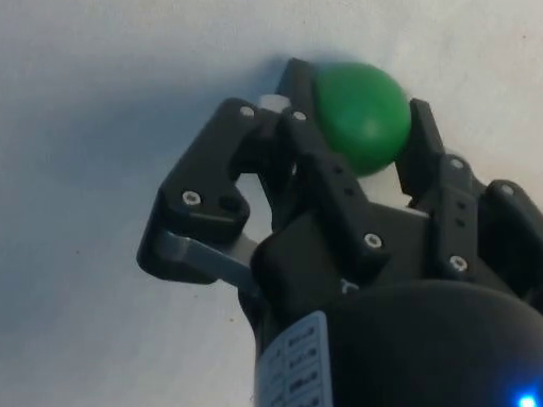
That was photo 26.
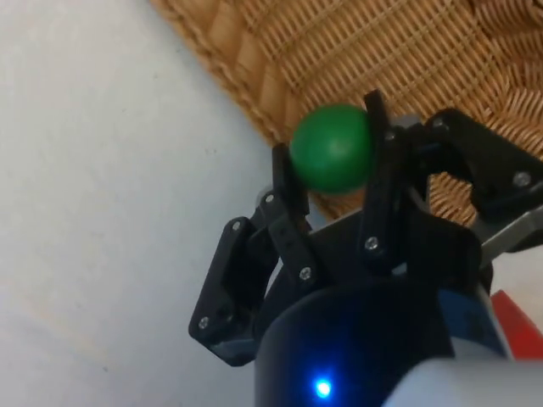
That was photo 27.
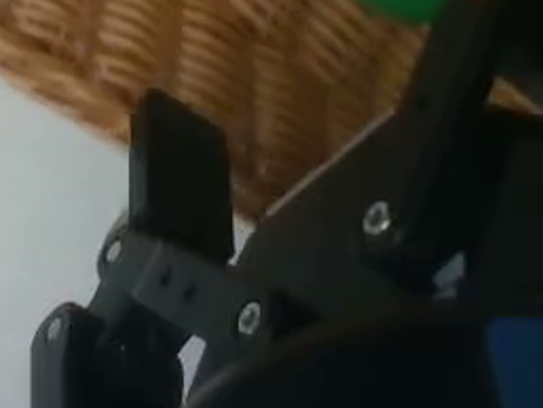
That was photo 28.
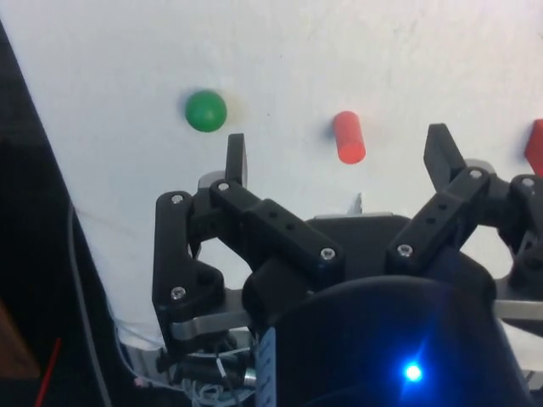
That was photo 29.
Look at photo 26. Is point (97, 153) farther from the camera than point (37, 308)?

No

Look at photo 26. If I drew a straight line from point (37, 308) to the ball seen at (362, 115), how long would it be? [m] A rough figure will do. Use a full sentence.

Taking depth into account, point (37, 308) and the ball seen at (362, 115) are 0.21m apart.

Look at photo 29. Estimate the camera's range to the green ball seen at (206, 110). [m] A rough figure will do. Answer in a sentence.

The camera's distance to the green ball seen at (206, 110) comes out to 0.53m.

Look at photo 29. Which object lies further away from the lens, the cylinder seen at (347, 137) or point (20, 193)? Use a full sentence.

Between the cylinder seen at (347, 137) and point (20, 193), the object deeper in the scene is point (20, 193).

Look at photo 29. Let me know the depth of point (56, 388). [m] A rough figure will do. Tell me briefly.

Point (56, 388) lies at roughly 1.04m from the camera.

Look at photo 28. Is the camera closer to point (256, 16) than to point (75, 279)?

Yes

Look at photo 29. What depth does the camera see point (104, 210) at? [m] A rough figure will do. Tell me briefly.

Along the camera's viewing axis, point (104, 210) is 0.69m out.

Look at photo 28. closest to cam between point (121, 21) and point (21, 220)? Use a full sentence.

Comparing point (121, 21) and point (21, 220), the smaller distance from the camera belongs to point (121, 21).

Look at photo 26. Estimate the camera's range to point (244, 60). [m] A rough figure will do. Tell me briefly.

Point (244, 60) has a depth from the camera of 0.26m.

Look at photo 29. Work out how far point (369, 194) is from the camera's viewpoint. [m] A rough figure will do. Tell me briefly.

The range from the camera to point (369, 194) is 0.66m.

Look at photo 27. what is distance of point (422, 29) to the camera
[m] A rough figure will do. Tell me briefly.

The depth of point (422, 29) is 0.35m.

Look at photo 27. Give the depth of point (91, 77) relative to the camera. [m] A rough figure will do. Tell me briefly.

The scene depth at point (91, 77) is 0.36m.

